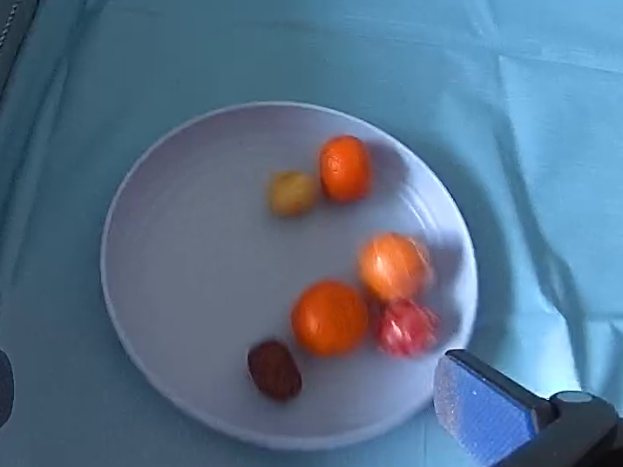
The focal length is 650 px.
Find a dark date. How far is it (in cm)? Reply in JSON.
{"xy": [275, 370], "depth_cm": 29.7}
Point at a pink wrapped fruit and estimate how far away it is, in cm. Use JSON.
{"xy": [409, 327], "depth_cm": 30.4}
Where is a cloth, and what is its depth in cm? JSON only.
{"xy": [509, 139], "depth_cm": 40.6}
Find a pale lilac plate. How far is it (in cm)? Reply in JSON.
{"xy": [160, 244], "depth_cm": 33.5}
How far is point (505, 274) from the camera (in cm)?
34.3
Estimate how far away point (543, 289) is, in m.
0.34
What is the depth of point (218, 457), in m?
0.29
